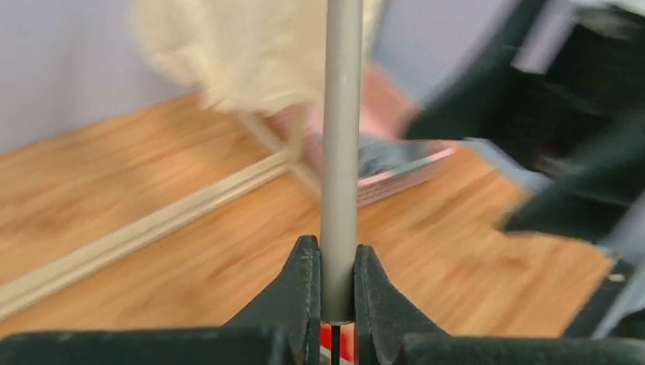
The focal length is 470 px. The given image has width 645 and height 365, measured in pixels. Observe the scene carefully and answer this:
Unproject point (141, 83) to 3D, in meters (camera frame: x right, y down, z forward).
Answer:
(-0.290, -0.159, 0.763)

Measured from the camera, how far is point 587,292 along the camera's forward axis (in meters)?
0.71

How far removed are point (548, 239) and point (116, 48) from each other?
0.75 m

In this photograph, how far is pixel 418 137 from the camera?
0.26 m

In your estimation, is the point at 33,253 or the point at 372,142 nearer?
the point at 33,253

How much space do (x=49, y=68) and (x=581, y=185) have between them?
677mm

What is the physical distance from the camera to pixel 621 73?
0.752 feet

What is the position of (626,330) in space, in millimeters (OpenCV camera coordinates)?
(367, 178, 533)

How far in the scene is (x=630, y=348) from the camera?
0.03 metres

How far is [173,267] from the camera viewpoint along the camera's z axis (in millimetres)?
603

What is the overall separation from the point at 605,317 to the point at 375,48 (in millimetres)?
739

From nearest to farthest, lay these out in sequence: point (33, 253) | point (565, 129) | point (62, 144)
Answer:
point (565, 129) → point (33, 253) → point (62, 144)

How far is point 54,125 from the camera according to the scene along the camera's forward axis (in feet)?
2.32

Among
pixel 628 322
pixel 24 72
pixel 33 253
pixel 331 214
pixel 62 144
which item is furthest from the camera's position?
pixel 62 144

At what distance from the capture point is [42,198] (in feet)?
2.09

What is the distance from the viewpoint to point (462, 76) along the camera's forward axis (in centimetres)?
25.2

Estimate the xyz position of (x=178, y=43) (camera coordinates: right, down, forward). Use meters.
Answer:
(-0.145, -0.140, 0.480)

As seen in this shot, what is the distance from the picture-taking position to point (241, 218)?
678mm

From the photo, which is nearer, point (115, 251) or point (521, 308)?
point (115, 251)

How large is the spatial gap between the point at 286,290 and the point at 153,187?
24.79 inches

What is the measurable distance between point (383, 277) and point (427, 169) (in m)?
0.65

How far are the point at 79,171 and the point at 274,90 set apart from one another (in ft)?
1.23

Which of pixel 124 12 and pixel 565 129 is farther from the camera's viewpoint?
pixel 124 12
